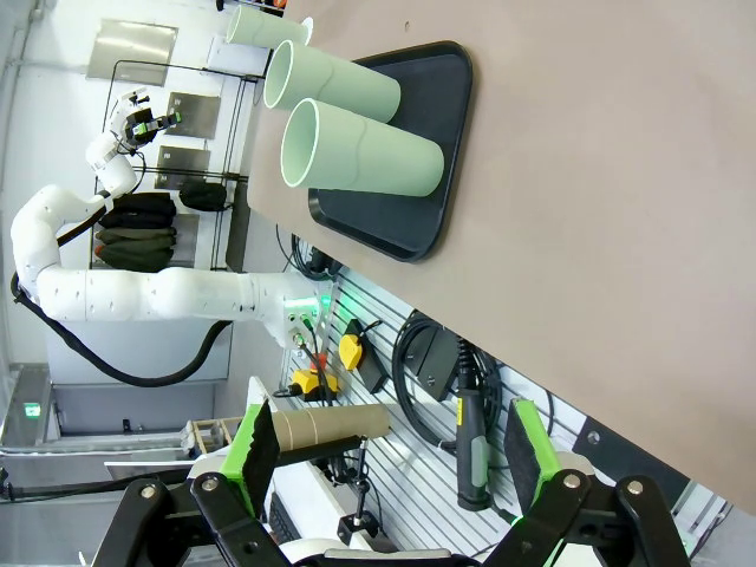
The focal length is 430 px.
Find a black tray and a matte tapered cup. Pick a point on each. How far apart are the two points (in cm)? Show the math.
Black tray: pixel (397, 225), depth ≈ 52.5 cm
Matte tapered cup: pixel (334, 148), depth ≈ 36.6 cm
Gap in the image plane ≈ 7.6 cm
Depth gap = 52.5 - 36.6 = 15.9 cm
Total distance = √(gap in the image plane² + depth gap²) = √(7.6² + 15.9²) = 17.6 cm
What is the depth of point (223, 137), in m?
3.879
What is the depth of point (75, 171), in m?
3.291
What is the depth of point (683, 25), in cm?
22.0
